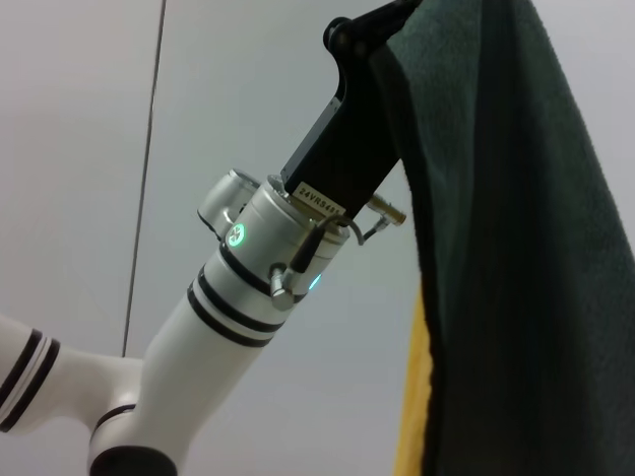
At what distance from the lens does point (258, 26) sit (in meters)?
0.85

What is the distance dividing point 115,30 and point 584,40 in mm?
592

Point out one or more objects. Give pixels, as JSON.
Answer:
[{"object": "hanging towel", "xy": [522, 251]}]

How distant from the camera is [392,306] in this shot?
2.802ft

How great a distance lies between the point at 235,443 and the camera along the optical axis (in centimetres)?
76.0

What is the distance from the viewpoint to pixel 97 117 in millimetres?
809

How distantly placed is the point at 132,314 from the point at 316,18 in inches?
18.18

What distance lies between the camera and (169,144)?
0.83m

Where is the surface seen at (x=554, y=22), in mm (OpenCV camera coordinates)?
(286, -261, 749)

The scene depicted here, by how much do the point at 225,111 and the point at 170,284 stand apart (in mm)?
248

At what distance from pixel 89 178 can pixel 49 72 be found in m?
0.15

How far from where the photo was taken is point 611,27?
2.364ft

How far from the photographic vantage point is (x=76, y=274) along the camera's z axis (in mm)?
761

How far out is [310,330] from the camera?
820 mm

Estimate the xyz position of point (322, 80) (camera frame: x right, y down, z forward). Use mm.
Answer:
(7, -218, 854)
